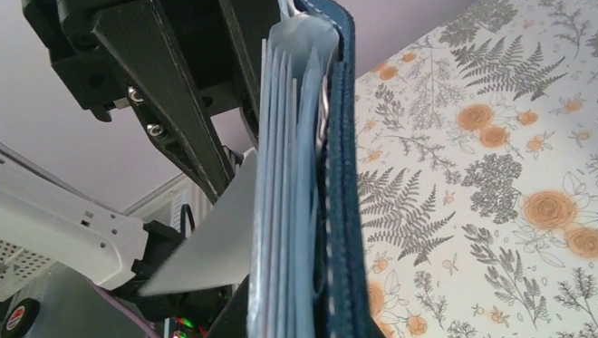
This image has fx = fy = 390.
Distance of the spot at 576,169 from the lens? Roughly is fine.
372 millimeters.
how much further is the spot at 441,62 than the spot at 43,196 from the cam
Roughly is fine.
202 millimeters.
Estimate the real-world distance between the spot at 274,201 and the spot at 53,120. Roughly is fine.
704 millimeters.
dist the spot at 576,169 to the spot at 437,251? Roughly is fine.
152 millimeters.
